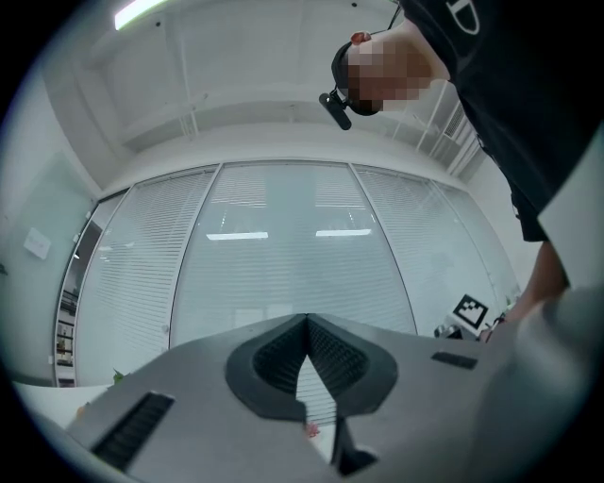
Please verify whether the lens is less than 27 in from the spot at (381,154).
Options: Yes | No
No

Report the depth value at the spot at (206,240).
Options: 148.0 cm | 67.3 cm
67.3 cm

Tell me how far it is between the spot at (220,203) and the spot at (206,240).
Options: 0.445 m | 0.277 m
0.277 m

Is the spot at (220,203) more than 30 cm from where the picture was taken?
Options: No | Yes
Yes

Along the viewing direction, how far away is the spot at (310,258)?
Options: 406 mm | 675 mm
675 mm

